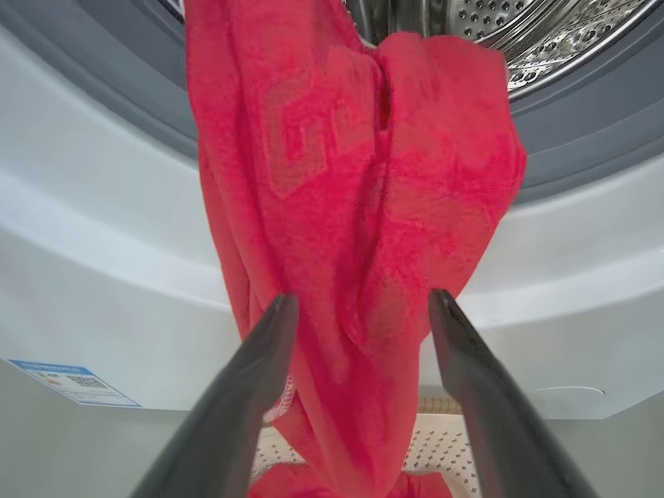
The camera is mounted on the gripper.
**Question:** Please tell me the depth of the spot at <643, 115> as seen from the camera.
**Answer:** 4.2in

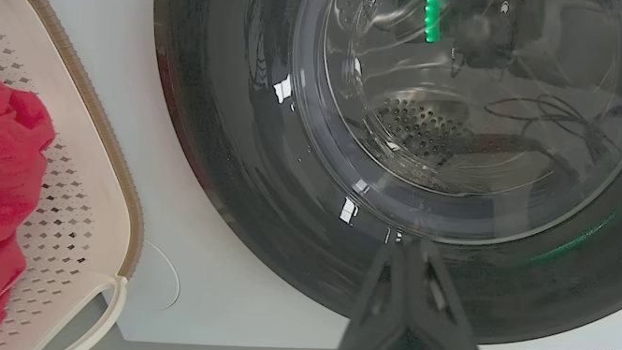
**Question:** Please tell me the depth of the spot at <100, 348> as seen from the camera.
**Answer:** 23.0in

